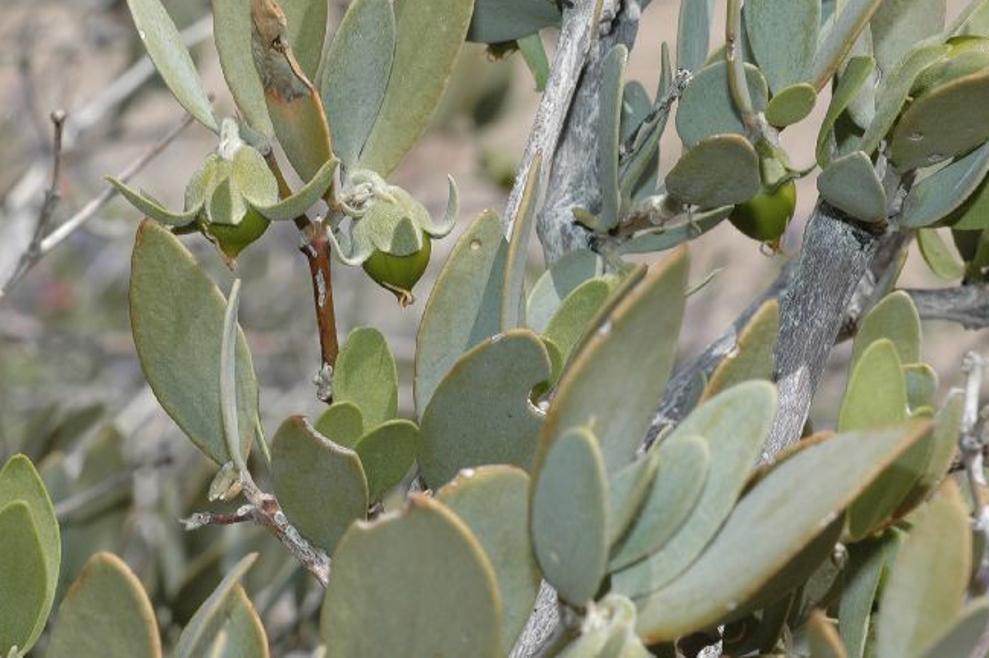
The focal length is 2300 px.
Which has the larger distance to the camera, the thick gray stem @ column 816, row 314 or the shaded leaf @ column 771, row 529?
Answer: Ranking the thick gray stem @ column 816, row 314 and the shaded leaf @ column 771, row 529 by depth, the farther comes out as the thick gray stem.
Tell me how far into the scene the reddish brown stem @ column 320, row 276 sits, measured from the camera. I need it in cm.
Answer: Seen from the camera, the reddish brown stem @ column 320, row 276 lies at a depth of 30.5 centimetres.
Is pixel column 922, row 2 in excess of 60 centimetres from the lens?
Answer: no
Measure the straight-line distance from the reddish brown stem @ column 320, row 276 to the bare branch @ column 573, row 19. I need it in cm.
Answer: The distance of the reddish brown stem @ column 320, row 276 from the bare branch @ column 573, row 19 is about 5.0 centimetres.
